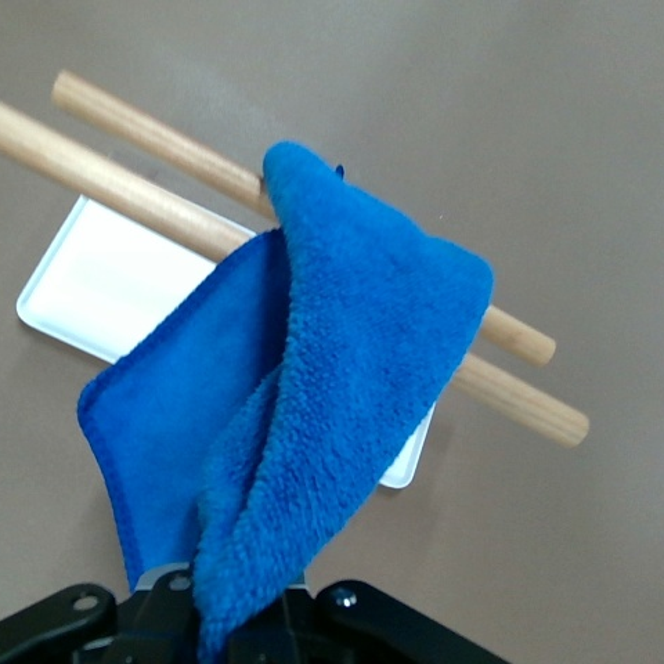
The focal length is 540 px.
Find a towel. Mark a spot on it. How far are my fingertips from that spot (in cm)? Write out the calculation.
Where the fingertips would meet: pixel (232, 540), depth: about 16.4 cm
Towel: pixel (248, 428), depth: about 13.6 cm
Forward = object depth - fingertip depth = 13.6 - 16.4 = -2.8 cm
Right of the fingertips: about 0.6 cm
Down from the fingertips: about -3.9 cm
Total distance = sqrt(forward^2 + right^2 + down^2) = sqrt((-2.8)^2 + 0.6^2 + (-3.9)^2) = 4.8 cm
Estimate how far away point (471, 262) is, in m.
0.161
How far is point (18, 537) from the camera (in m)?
0.264
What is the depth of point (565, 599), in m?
0.318
